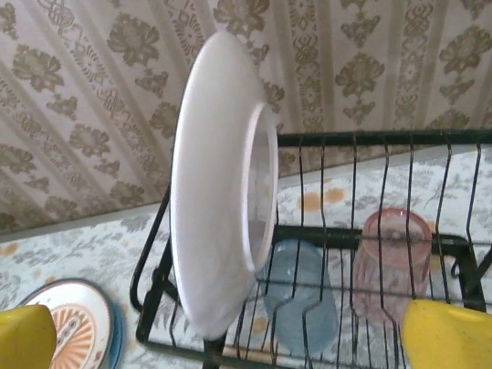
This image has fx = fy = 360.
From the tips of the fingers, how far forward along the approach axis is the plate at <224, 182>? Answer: 91 mm
